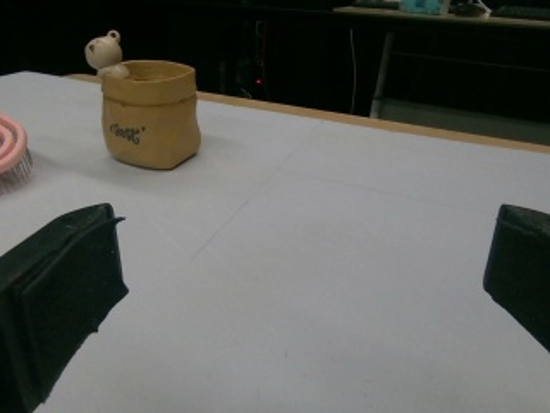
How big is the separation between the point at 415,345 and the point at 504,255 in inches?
4.37

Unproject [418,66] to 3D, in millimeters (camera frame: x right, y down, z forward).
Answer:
(614, -600, 1597)

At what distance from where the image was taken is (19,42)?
125.7 centimetres

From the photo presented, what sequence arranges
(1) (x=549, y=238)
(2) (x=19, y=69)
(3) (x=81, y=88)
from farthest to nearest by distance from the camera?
(2) (x=19, y=69) > (3) (x=81, y=88) > (1) (x=549, y=238)

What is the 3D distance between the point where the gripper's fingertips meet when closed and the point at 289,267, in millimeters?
114

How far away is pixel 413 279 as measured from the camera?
0.711ft

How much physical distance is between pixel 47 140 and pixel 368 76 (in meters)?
1.528

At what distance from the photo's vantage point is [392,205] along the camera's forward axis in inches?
11.28

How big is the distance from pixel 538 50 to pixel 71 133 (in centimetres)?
166.3

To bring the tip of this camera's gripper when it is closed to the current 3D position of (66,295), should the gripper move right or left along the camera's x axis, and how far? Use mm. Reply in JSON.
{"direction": "left", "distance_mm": 45}

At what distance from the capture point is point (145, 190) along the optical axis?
0.963ft

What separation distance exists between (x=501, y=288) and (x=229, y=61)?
2061 mm

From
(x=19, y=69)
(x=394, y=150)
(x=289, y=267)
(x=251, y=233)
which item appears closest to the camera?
(x=289, y=267)

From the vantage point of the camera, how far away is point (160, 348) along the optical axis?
170 mm

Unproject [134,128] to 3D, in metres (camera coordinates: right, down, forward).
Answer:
(-0.114, -0.064, 0.301)

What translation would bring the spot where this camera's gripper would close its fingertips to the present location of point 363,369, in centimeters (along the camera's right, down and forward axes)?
(3.2, 6.6, 5.4)

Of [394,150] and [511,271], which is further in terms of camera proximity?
[394,150]

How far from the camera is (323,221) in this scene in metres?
0.265

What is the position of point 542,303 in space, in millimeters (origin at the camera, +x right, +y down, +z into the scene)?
(54, 19, 75)

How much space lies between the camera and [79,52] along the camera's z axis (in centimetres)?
145.1

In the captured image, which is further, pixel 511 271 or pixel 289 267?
pixel 289 267

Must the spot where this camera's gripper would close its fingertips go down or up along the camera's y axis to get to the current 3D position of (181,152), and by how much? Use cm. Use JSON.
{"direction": "up", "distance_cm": 5.3}

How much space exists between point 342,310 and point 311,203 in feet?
0.346

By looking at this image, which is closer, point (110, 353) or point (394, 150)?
point (110, 353)

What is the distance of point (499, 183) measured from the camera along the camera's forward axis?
0.323 metres

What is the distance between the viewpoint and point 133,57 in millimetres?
1471

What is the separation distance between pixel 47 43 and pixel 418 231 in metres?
1.545
